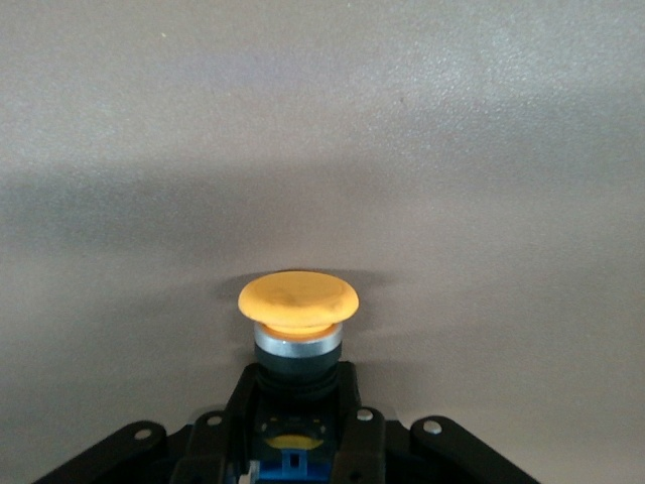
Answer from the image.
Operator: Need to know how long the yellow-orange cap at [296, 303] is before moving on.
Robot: 39 mm
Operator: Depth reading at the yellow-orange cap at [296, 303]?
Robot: 124 mm
